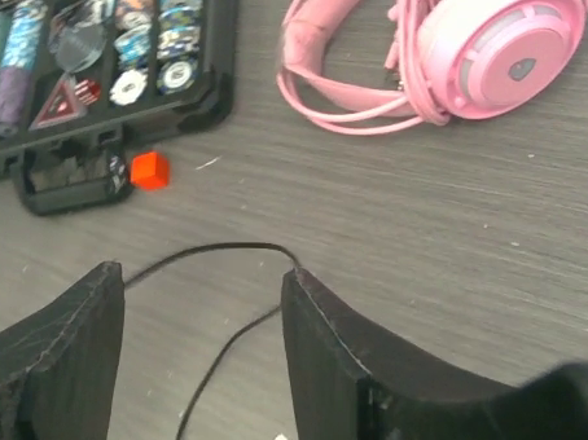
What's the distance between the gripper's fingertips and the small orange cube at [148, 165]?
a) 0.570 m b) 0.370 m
b
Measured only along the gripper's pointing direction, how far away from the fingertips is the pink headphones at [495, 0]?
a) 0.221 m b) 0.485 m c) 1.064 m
a
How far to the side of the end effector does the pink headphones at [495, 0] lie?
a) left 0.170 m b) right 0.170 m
b
